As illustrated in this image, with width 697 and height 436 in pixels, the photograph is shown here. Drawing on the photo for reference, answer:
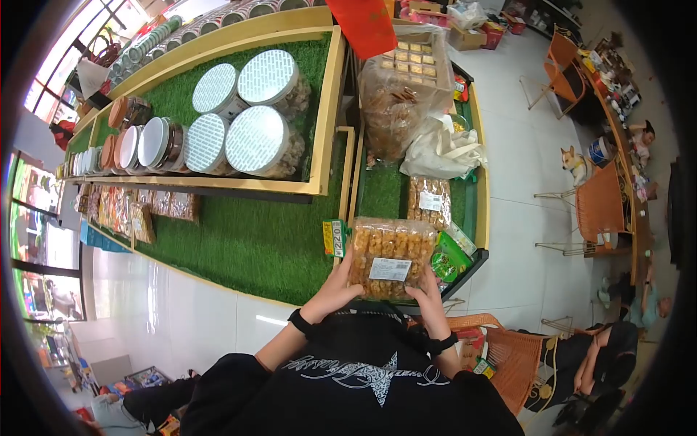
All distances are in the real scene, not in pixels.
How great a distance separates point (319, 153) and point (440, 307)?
34.5 centimetres

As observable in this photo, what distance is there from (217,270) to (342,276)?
25.80 inches

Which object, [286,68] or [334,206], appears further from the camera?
[334,206]

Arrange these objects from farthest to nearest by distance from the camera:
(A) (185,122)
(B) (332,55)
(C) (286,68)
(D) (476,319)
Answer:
1. (D) (476,319)
2. (A) (185,122)
3. (B) (332,55)
4. (C) (286,68)

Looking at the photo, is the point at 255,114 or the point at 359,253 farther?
the point at 359,253

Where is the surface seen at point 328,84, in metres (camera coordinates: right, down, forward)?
(-0.028, -0.208, 0.315)

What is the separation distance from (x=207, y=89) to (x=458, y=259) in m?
0.839

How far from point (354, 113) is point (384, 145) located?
0.146m

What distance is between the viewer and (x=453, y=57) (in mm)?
1747

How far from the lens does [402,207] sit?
0.812 metres

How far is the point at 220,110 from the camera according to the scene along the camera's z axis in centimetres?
29.6

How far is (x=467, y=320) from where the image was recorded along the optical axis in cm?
67.3

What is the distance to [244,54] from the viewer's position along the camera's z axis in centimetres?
36.1

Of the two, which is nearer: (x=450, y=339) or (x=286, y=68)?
(x=286, y=68)

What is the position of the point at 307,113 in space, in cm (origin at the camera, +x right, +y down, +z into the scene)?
(-6.8, -17.7, 36.5)

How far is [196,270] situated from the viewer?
0.776 metres

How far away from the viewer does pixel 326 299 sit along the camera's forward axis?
0.359 meters

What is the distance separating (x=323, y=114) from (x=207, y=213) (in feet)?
2.487

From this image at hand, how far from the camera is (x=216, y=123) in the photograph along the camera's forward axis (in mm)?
282

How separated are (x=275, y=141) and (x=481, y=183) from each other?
0.801 meters

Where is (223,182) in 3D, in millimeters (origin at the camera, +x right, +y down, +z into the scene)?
(-212, -53, 342)

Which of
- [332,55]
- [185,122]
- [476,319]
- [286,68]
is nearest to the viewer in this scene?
[286,68]

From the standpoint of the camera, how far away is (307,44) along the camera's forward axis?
0.345 metres
